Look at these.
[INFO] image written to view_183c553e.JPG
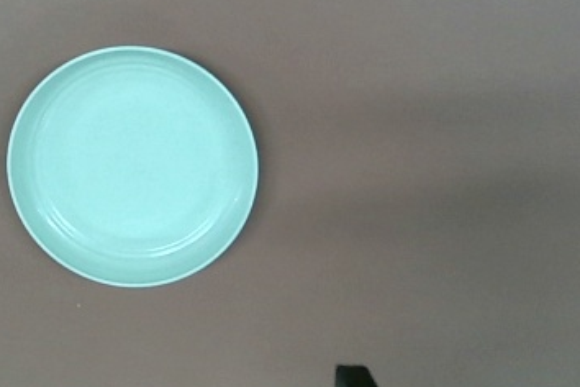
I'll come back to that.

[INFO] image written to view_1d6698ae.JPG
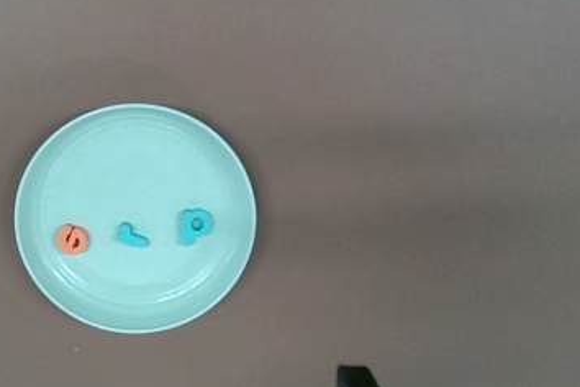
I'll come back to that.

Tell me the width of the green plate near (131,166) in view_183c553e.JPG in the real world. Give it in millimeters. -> 198
